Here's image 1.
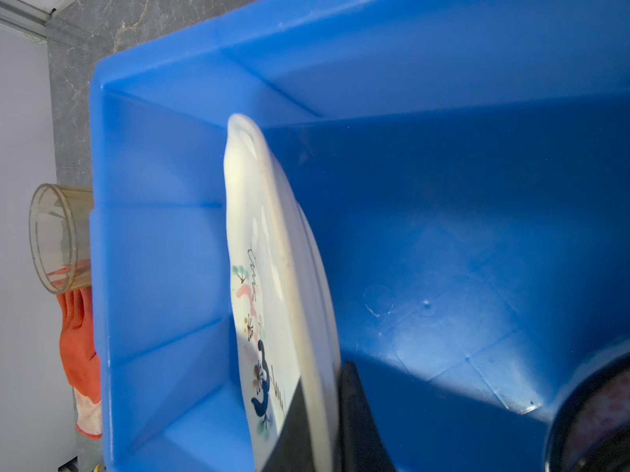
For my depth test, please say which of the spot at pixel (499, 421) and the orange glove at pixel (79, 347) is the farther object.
the orange glove at pixel (79, 347)
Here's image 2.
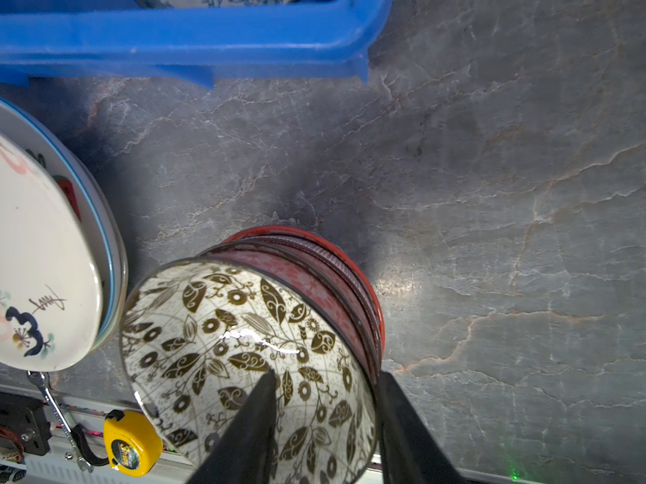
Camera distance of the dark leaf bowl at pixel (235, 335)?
approx. 16.2 cm
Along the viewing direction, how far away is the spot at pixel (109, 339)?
approx. 27.4 cm
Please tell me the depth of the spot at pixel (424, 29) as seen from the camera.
approx. 15.4 cm
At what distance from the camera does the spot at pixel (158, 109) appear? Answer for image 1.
approx. 17.8 cm
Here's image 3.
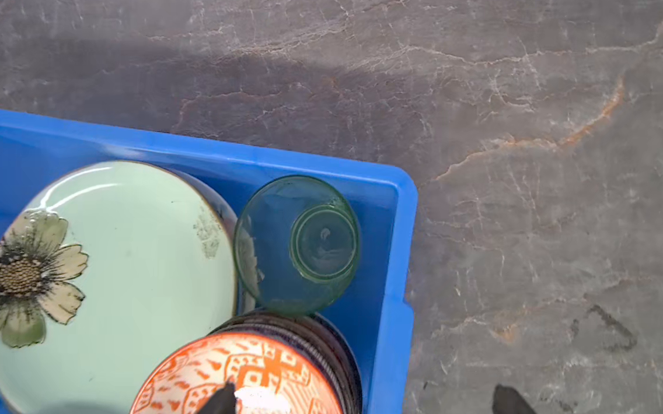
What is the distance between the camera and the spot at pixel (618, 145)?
approx. 31.0 cm
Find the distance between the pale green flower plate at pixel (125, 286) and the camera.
approx. 33.9 cm
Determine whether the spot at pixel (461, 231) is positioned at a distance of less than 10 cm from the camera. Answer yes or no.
no
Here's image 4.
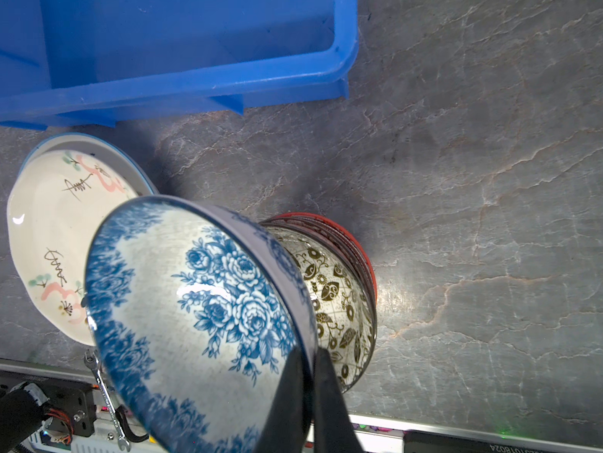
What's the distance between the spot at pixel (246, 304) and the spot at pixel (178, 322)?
approx. 4.0 cm
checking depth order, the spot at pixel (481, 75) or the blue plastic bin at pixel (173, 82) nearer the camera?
the blue plastic bin at pixel (173, 82)
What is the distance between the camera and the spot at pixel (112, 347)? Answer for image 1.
approx. 17.4 cm
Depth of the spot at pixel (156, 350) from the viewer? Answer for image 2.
approx. 13.8 cm
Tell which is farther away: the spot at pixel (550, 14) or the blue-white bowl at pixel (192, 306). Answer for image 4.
the spot at pixel (550, 14)
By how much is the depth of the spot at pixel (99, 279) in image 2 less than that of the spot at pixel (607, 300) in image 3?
10.4 cm
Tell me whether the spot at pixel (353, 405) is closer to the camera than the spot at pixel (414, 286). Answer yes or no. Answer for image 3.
yes
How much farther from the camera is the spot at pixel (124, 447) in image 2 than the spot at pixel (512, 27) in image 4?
8.4 cm
